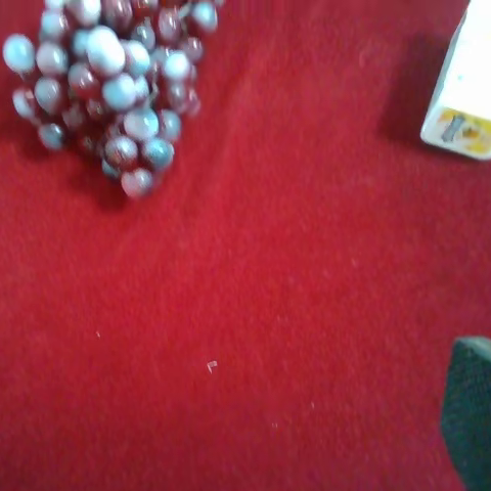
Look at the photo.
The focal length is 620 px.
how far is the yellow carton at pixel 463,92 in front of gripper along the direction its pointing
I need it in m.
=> Around 0.25 meters.
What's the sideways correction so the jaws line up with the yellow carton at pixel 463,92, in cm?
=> Right by 16 centimeters.
